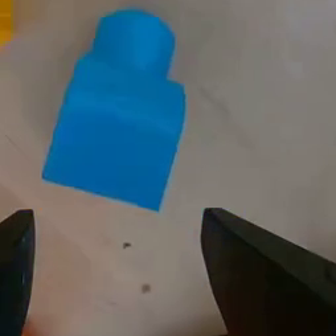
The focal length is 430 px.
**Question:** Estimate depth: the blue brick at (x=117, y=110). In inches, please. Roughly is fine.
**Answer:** The z-distance from the camera to the blue brick at (x=117, y=110) is 4 in.

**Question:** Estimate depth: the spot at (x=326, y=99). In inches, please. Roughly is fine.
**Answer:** The z-distance from the camera to the spot at (x=326, y=99) is 7 in.

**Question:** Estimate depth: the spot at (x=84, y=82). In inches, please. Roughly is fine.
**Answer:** The z-distance from the camera to the spot at (x=84, y=82) is 4 in.

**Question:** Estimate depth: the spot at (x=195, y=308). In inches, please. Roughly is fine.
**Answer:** The z-distance from the camera to the spot at (x=195, y=308) is 9 in.

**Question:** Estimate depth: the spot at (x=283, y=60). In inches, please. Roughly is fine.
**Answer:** The z-distance from the camera to the spot at (x=283, y=60) is 6 in.

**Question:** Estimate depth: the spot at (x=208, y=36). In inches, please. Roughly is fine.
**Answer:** The z-distance from the camera to the spot at (x=208, y=36) is 6 in.

